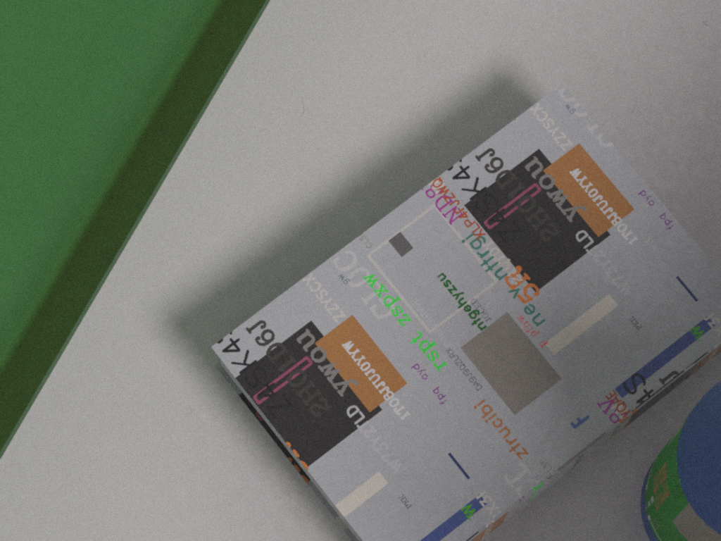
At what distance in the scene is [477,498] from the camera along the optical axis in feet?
2.95

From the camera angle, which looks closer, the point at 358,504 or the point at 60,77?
the point at 60,77

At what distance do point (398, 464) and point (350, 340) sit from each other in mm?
51

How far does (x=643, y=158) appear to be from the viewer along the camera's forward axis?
3.180ft

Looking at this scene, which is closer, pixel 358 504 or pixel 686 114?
pixel 358 504

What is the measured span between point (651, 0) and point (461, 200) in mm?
130

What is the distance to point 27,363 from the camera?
1009mm

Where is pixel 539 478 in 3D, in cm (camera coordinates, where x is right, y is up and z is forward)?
(6.7, -7.8, 90.2)

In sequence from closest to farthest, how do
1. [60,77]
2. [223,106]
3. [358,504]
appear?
1. [60,77]
2. [358,504]
3. [223,106]

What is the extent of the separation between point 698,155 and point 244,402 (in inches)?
8.20

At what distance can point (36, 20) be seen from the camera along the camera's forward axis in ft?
2.58

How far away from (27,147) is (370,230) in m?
0.15

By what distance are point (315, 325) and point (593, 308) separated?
10.7cm

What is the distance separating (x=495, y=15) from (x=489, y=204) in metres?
0.10

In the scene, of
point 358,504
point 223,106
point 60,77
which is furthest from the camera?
point 223,106

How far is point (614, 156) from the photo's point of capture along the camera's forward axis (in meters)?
0.93

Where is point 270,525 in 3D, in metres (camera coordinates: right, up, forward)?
(-0.035, -0.098, 0.930)

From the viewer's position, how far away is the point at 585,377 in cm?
91.2

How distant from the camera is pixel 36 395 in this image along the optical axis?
94.2 cm

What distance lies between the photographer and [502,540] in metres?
0.93

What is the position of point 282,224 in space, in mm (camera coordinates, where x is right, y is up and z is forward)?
(-31, 18, 960)

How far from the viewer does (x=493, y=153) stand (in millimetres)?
933
